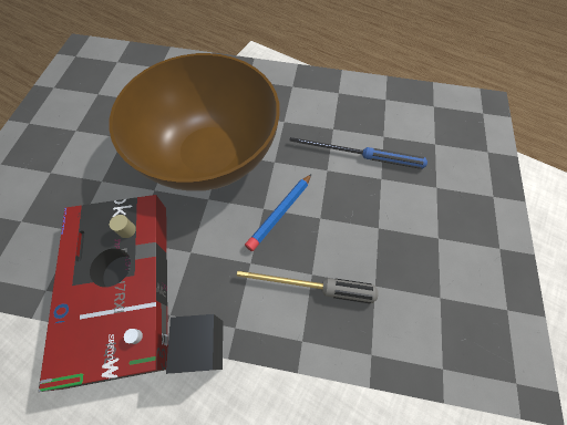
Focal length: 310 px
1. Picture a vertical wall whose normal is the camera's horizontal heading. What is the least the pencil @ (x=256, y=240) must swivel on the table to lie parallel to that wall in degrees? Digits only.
53
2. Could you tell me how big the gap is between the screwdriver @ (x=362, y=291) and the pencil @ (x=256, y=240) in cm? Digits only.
2.0
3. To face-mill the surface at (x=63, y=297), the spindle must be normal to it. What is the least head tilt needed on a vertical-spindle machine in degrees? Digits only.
0
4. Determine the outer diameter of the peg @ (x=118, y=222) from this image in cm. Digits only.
1.4
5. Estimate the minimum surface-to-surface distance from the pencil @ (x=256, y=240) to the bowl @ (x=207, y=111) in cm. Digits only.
4.2
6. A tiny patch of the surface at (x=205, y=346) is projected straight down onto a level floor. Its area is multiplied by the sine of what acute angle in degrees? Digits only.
90
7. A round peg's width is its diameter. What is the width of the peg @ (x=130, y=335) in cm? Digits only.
1.0
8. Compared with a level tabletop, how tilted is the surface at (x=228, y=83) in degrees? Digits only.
64
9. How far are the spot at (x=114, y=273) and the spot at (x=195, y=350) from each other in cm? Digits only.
11.3
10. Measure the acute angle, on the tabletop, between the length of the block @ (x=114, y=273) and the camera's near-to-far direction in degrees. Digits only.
11
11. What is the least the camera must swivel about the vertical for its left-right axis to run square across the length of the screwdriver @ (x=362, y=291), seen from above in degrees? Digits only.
82
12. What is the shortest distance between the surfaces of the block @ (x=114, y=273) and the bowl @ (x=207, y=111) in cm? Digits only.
1.1
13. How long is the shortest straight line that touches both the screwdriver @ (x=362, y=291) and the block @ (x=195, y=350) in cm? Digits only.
3.8
